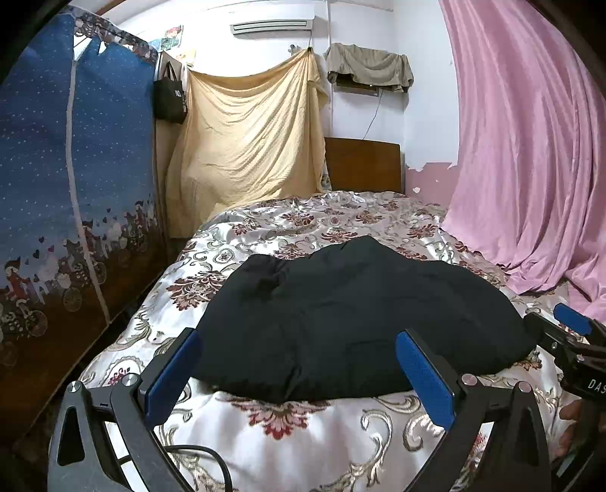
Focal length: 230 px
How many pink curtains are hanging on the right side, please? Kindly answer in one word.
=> One
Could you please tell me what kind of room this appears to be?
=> A bedroom
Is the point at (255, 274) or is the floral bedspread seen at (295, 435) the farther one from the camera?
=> As for the point at (255, 274) and the floral bedspread seen at (295, 435), the farther away is the point at (255, 274).
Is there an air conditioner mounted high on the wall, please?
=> Yes, there is a white air conditioner high on the wall.
